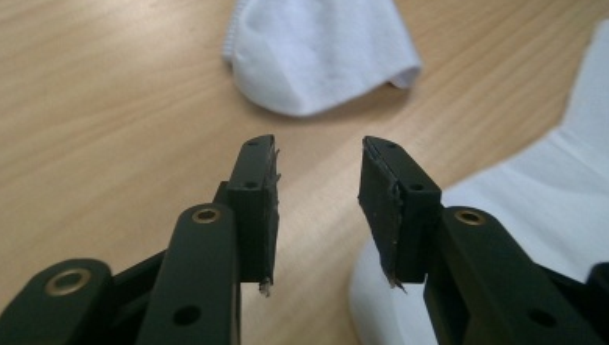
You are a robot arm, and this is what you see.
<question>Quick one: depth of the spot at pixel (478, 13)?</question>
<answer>Approximately 0.230m.</answer>
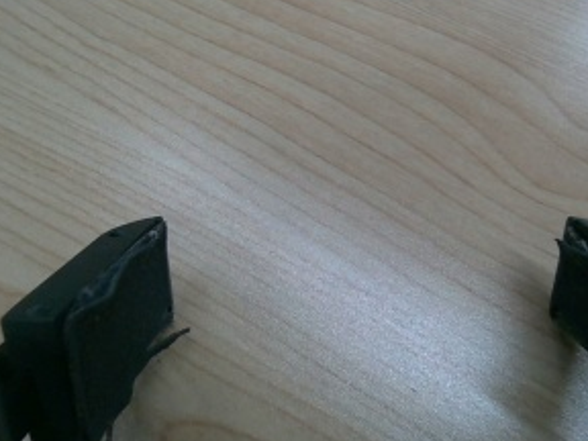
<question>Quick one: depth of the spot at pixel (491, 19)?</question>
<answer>Approximately 0.139m.</answer>
